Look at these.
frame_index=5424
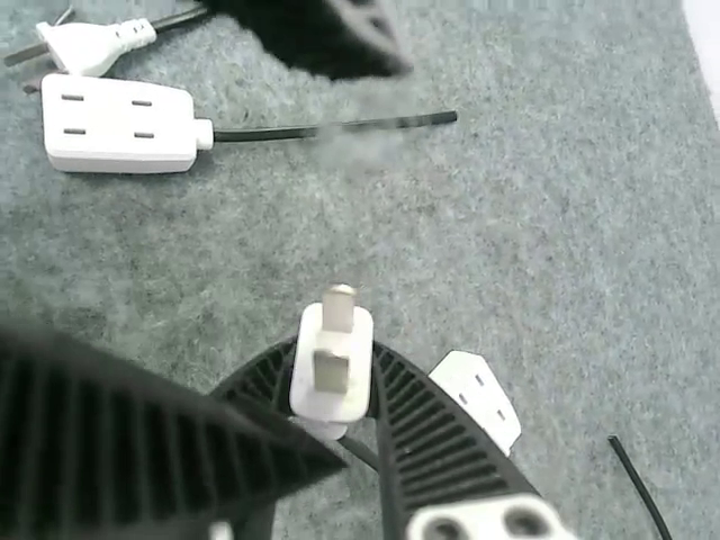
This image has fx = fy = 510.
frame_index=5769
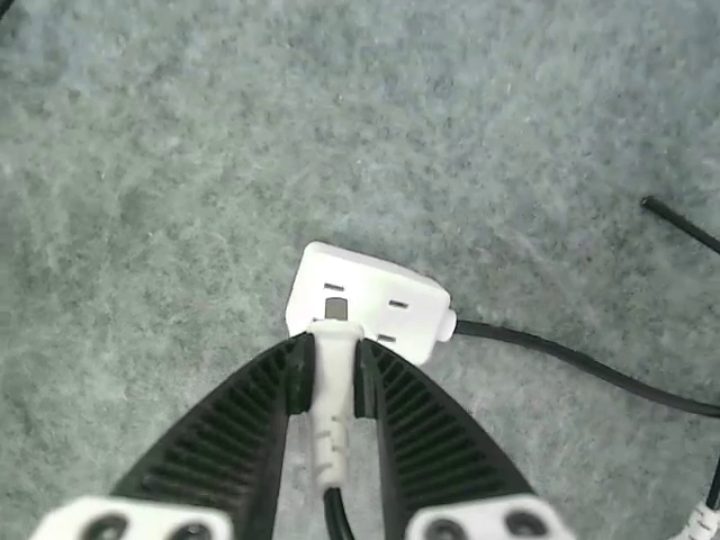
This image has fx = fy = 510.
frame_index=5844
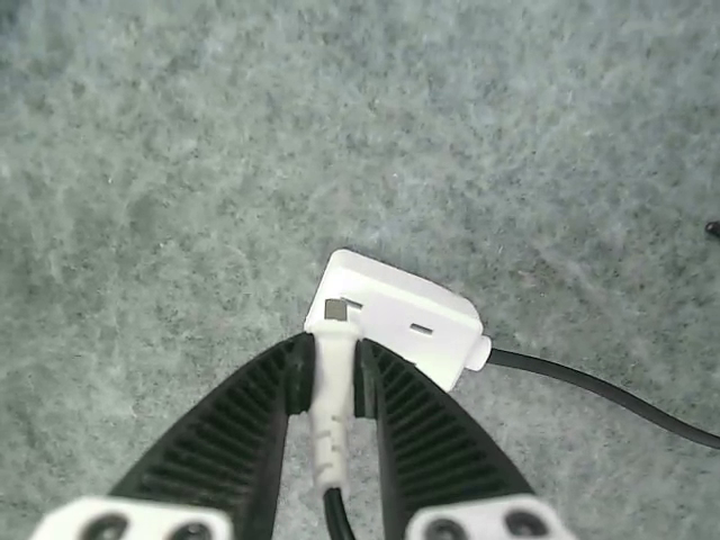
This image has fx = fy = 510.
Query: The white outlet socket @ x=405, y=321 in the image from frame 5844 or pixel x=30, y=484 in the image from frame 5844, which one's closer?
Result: white outlet socket @ x=405, y=321 in the image from frame 5844
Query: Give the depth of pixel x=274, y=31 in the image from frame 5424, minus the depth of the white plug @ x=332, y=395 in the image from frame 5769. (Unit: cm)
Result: 11.6
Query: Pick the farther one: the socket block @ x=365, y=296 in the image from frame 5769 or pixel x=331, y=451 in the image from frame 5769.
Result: socket block @ x=365, y=296 in the image from frame 5769
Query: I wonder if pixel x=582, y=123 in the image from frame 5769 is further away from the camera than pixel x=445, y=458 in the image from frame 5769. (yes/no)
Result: yes
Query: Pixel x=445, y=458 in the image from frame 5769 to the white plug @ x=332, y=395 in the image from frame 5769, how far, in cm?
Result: 3.7
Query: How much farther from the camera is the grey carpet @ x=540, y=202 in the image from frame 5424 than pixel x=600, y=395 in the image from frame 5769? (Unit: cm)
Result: 9.2
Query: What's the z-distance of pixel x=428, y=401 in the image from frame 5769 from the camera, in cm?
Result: 10.5
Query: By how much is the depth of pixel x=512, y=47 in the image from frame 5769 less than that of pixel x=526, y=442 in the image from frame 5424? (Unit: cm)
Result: 9.4
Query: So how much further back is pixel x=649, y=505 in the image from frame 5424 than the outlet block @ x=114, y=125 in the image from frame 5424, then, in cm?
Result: 10.7
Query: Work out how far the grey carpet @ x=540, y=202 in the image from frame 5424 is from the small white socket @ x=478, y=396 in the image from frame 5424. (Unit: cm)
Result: 12.4
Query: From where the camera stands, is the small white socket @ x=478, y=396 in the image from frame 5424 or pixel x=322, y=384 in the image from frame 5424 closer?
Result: pixel x=322, y=384 in the image from frame 5424
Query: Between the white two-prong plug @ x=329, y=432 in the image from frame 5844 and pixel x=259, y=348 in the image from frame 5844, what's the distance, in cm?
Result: 5.9
